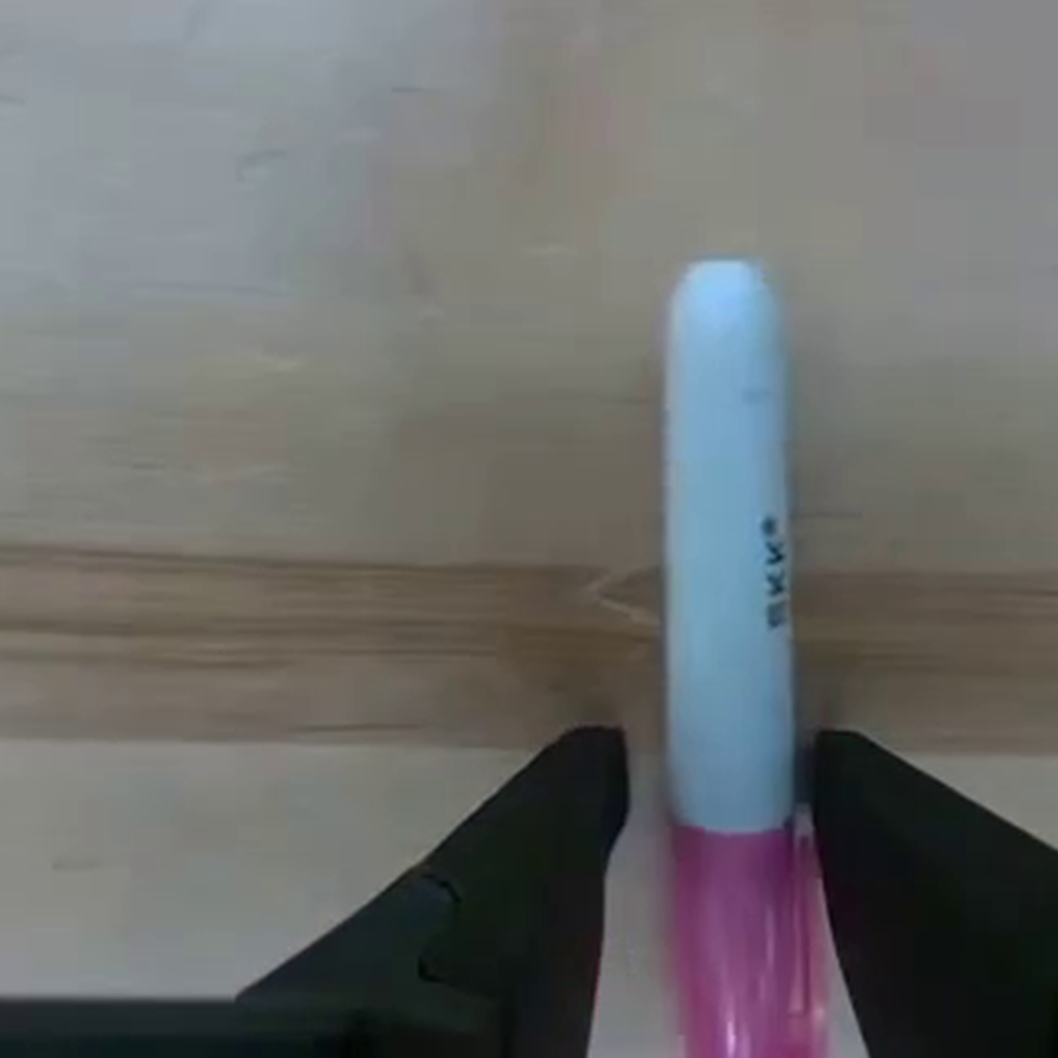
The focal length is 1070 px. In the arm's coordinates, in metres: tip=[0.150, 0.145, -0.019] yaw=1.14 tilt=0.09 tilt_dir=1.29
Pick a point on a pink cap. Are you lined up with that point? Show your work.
Pink cap: pixel (746, 977)
Where the gripper would land: (706, 763)
Offset right in the picture ≈ 0.003 m
Offset up in the picture ≈ -0.018 m
Picture right, in the arm's axes = (cos(yaw), sin(yaw)) = (cos(1.14), sin(1.14)) = (0.418, 0.909)
Picture up, in the arm's axes = (-sin(yaw), cos(yaw)) = (-0.909, 0.418)
Move = offset right × picture right + offset up × picture up = 0.003 × (0.418, 0.909) + (-0.018) × (-0.909, 0.418) = (0.018, -0.005) m
New position = tip + move = (0.150, 0.145) + (0.018, -0.005) = (0.168, 0.140) m
Distance to move = √(0.018² + (-0.005)²) = 0.019 m
Lined up (within 0.02 m)? 0.019 < 0.02, so yes
